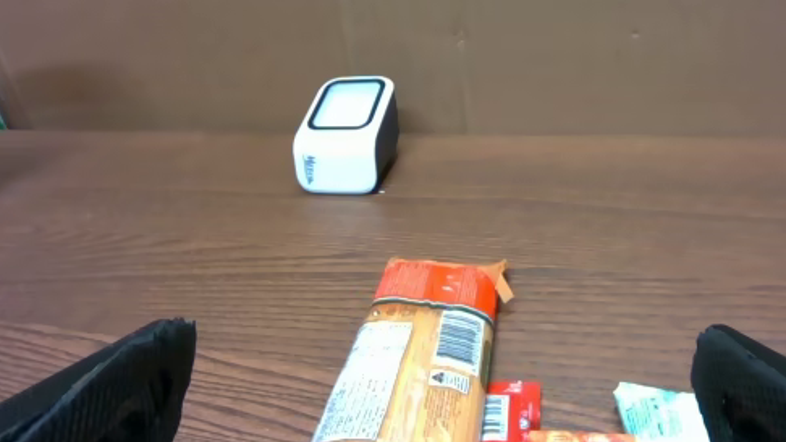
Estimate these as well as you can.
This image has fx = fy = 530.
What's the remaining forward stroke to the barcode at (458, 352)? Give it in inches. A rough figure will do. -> approximately 6 in
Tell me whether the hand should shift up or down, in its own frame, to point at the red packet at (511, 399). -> down
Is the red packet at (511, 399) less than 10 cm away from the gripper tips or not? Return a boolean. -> false
